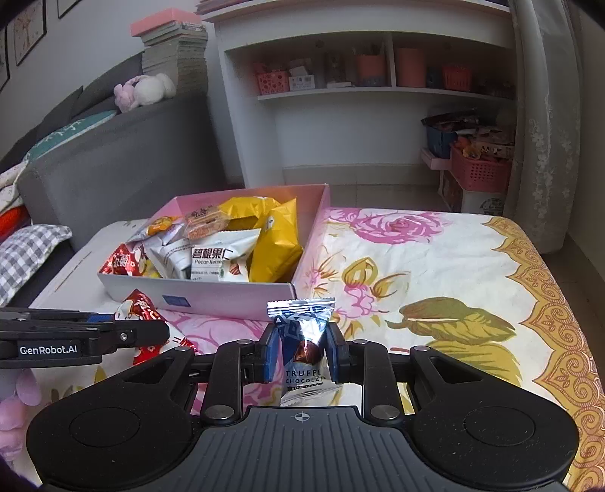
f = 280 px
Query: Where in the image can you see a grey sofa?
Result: (114, 158)
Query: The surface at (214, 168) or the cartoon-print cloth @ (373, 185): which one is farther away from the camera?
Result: cartoon-print cloth not visible
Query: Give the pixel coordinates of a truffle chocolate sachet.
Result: (303, 341)
